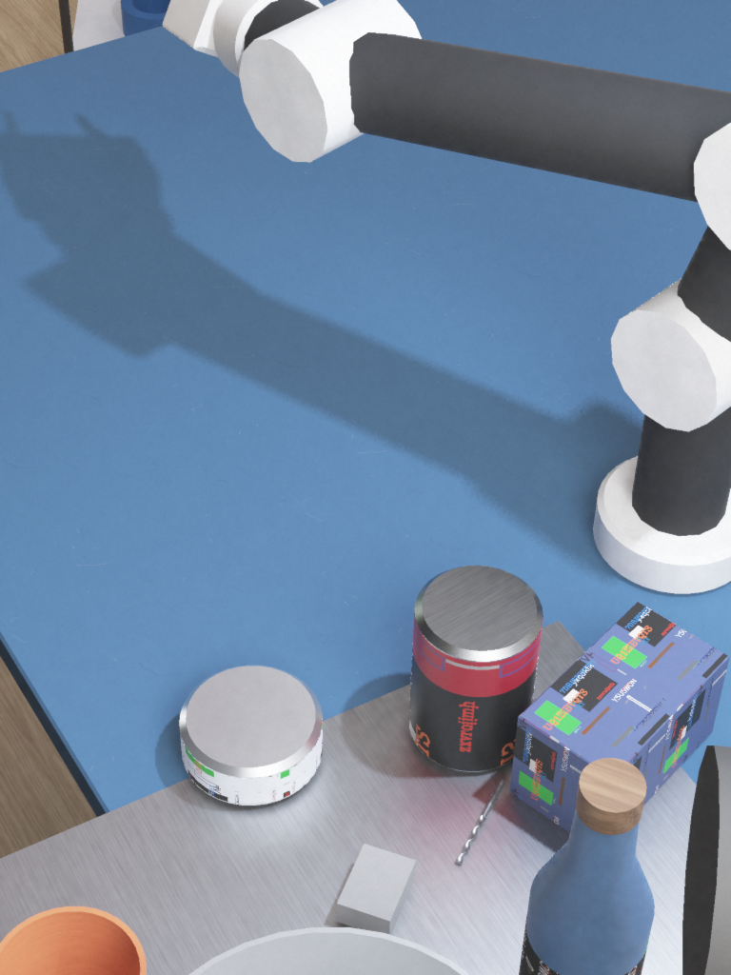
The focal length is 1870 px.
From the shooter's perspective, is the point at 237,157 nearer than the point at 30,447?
No

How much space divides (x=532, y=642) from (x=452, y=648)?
47mm

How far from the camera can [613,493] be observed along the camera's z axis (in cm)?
124.8

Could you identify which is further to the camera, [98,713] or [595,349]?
[595,349]

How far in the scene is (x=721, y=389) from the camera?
1098 millimetres

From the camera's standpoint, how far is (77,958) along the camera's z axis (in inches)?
38.51

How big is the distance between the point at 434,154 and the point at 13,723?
95.5 cm

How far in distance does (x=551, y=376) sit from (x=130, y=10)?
5.278 feet

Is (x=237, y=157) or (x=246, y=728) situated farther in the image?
(x=237, y=157)

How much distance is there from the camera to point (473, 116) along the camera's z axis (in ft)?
3.597

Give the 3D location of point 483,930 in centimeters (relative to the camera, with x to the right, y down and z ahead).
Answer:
(6.6, 24.8, 104.4)

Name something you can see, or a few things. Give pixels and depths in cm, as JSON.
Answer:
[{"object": "box", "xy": [619, 711], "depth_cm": 106.5}]

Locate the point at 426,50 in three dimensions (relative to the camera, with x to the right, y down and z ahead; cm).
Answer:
(3.7, -26.2, 112.2)

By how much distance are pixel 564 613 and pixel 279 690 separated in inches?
8.25

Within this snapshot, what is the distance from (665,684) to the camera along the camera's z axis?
3.544ft

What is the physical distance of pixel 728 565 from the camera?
4.000 feet

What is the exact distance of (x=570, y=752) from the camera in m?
1.046

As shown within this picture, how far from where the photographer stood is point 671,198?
1549 mm
